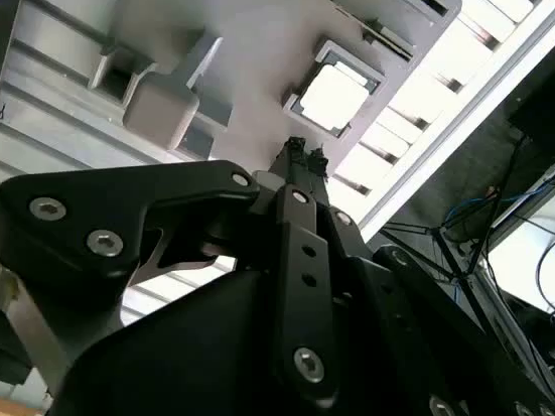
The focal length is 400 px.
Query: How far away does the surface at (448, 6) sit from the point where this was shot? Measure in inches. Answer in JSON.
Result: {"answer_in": 10.5}
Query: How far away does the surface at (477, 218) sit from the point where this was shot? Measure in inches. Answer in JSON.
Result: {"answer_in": 54.1}
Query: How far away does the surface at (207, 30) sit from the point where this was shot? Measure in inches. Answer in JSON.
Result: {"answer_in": 11.7}
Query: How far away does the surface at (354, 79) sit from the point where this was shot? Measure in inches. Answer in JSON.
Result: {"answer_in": 12.1}
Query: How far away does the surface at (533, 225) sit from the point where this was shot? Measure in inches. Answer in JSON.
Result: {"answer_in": 50.6}
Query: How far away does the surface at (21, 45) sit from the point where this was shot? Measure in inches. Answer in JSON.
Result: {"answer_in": 12.1}
